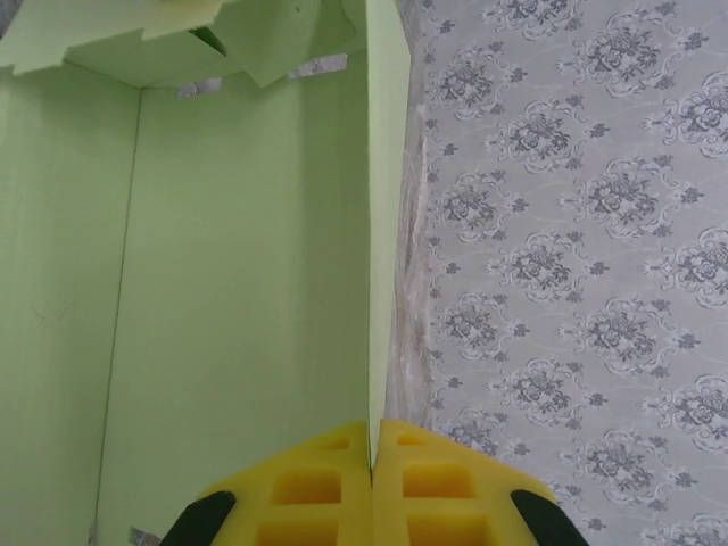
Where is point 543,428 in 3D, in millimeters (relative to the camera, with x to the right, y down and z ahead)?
(166, 145, 413)

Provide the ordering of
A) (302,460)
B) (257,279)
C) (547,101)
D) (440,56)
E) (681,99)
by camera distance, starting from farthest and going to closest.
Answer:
(440,56) > (547,101) > (681,99) > (257,279) > (302,460)

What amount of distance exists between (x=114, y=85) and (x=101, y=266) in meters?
0.061

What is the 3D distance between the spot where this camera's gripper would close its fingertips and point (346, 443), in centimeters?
1.4

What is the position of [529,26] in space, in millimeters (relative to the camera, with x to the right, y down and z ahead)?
(145, -218, 388)

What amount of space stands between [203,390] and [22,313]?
0.057 m

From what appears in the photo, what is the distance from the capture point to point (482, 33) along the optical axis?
407mm

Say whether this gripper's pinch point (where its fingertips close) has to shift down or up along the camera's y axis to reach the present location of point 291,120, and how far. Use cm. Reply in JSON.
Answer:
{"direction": "up", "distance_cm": 8.4}

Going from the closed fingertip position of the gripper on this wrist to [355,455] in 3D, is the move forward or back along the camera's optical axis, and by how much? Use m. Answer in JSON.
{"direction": "back", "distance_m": 0.019}

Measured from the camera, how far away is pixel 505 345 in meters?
0.423

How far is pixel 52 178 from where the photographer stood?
5.33 inches

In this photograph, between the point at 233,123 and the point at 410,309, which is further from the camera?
the point at 410,309

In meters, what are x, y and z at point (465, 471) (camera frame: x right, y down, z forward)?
(0.016, 0.031, 0.069)

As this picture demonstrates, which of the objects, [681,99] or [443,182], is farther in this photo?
[443,182]

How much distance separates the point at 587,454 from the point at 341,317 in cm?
36.7

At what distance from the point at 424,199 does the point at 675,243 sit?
0.207 meters

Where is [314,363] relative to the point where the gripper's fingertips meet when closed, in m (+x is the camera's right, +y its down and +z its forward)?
(-0.017, -0.008, 0.042)

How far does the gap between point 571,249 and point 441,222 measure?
4.78 inches

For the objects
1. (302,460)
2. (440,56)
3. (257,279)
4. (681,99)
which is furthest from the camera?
(440,56)

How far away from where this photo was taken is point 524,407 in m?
0.419

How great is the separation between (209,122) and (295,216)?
0.046 metres

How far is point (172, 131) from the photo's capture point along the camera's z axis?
15.4 cm

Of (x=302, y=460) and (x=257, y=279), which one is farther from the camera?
(x=257, y=279)

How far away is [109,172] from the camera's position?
0.151 m

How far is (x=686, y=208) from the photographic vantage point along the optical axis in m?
0.348

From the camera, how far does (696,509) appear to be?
0.363 metres

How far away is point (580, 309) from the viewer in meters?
0.390
